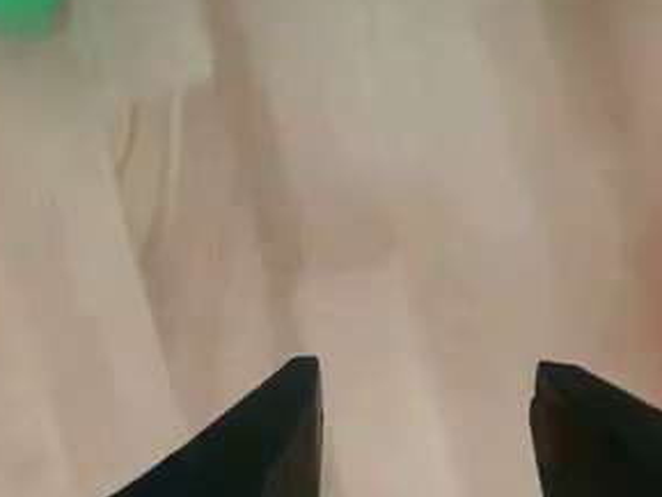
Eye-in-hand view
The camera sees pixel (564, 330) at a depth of 259 mm.
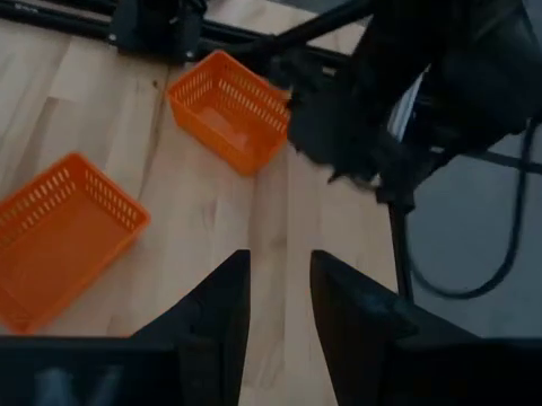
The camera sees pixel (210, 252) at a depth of 426 mm.
